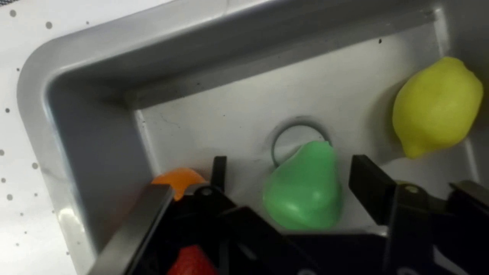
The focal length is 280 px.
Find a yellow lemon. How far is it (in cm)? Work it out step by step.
Pixel: (437, 109)
Edge pixels: (416, 73), (457, 143)
Apparent size = √((457 - 416)² + (143 - 73)²) = 81 px
Actual size ≈ 4.0 cm
Distance from the camera = focal length × actual size / apparent size = 280 × 4.0 / 81 = 13.8 cm
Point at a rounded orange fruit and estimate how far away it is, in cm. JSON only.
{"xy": [179, 180], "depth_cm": 15.9}
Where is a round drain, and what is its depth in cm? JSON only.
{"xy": [292, 143], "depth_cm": 17.1}
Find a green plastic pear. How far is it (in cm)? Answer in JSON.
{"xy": [306, 191], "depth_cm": 13.7}
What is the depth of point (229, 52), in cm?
16.0
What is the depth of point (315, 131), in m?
0.169
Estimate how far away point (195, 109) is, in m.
0.176
